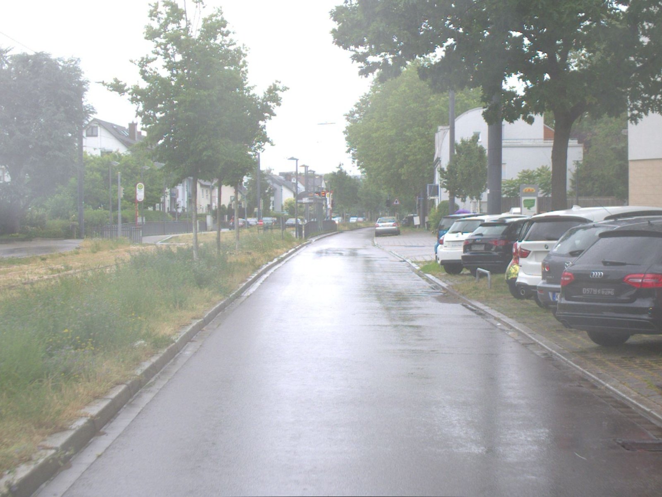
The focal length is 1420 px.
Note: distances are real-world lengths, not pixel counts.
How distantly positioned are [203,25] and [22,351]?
2008 centimetres

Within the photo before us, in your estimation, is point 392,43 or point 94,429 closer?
point 94,429

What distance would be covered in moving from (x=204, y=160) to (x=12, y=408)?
2030cm

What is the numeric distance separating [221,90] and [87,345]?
1680 centimetres

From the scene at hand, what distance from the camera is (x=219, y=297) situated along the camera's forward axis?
73.6 feet

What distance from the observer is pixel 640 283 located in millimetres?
14846

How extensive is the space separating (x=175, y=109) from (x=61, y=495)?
21.8 m

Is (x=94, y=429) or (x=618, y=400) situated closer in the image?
(x=94, y=429)

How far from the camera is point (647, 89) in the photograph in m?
31.2

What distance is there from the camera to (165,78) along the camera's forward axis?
28525 millimetres

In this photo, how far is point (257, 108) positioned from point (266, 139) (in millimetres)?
865

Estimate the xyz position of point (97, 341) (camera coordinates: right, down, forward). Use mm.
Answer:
(-2202, 864, 13363)

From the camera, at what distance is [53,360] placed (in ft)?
34.9

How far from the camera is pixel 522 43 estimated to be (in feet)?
92.9

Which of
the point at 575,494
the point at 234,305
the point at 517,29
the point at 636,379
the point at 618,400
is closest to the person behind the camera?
the point at 575,494

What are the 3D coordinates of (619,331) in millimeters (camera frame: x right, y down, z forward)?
(3099, 885, 15221)

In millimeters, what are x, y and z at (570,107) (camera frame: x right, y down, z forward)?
(4720, -2758, 27926)

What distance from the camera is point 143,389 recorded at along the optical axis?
12038 millimetres

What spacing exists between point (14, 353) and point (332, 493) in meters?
3.34

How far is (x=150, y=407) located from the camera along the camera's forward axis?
11242 millimetres

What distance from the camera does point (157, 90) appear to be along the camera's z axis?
2894cm

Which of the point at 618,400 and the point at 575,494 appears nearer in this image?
the point at 575,494

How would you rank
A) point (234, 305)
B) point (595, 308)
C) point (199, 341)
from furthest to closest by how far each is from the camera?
point (234, 305), point (199, 341), point (595, 308)
